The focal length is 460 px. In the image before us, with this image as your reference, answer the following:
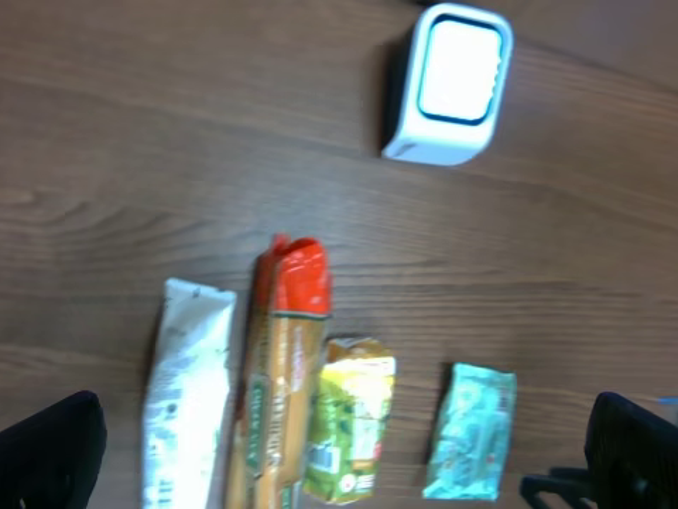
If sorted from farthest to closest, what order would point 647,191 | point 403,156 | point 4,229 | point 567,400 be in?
point 647,191, point 567,400, point 403,156, point 4,229

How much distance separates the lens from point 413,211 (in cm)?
46.0

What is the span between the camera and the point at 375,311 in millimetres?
445

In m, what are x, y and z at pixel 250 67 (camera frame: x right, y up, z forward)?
(-0.081, 0.171, 0.419)

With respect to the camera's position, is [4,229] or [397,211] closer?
[4,229]

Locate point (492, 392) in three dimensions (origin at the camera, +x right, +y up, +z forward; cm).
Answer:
(15.2, -13.7, 45.3)

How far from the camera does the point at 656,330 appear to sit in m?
0.55

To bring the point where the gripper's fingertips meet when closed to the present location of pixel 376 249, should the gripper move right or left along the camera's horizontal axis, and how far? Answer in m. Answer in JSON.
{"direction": "right", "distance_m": 0.037}

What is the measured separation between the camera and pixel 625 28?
1.788 feet

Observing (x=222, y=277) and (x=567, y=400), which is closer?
(x=222, y=277)

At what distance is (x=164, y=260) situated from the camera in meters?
0.39

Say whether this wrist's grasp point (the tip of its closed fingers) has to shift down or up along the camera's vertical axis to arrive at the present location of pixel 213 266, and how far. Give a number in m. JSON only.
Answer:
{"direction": "up", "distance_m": 0.023}

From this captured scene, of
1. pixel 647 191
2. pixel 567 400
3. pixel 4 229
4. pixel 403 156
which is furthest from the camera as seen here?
pixel 647 191

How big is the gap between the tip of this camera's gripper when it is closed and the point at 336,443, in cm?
31.3

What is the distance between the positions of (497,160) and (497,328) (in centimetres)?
17.9

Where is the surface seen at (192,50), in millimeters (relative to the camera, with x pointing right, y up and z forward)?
(-129, 181, 404)

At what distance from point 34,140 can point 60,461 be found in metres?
0.37

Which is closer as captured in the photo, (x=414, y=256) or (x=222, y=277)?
(x=222, y=277)

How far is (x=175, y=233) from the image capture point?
15.57 inches

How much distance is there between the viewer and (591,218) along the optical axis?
0.52 m

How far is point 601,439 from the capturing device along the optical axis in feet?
0.31

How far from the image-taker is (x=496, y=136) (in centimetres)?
49.1

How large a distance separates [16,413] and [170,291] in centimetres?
14.9

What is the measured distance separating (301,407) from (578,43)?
0.50 meters

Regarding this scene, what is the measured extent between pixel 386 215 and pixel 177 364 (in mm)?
232

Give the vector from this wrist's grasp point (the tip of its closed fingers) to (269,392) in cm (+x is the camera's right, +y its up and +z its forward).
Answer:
(-5.3, -7.3, 26.2)

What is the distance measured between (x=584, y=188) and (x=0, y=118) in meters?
0.57
